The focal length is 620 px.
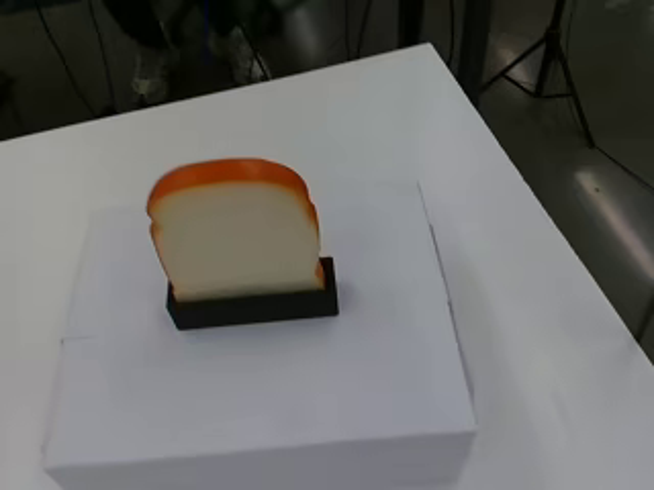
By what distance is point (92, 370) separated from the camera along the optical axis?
0.439 m

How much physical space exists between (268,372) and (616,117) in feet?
6.183

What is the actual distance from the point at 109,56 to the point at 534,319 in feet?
7.255

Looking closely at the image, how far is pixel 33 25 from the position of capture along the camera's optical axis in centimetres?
252.3

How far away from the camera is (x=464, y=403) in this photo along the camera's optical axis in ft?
1.363

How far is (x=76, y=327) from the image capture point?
462 mm

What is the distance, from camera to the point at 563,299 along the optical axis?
0.599 meters

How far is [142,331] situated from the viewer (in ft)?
1.497

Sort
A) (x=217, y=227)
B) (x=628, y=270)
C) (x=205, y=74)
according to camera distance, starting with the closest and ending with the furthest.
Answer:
(x=217, y=227) → (x=628, y=270) → (x=205, y=74)

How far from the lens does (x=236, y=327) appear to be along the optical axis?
45.4 centimetres

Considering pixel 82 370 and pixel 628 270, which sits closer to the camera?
pixel 82 370

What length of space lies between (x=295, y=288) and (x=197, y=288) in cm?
6.7

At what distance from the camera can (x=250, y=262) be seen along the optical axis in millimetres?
411

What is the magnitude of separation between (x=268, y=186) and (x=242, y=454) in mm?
174

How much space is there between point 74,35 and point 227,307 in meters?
2.399

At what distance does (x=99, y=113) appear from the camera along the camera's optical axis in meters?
2.182

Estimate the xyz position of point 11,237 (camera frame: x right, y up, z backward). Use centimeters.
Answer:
(-33.7, 0.8, -66.3)

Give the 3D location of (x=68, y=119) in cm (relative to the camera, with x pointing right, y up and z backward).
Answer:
(-90.6, 43.7, -217.0)

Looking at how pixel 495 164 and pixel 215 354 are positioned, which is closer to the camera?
pixel 215 354

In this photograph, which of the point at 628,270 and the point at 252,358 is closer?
the point at 252,358

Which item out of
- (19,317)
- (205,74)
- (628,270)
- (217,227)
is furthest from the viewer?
(205,74)

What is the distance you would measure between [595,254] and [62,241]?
140.9cm

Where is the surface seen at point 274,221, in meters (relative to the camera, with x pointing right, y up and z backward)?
(-0.034, 0.015, -0.386)
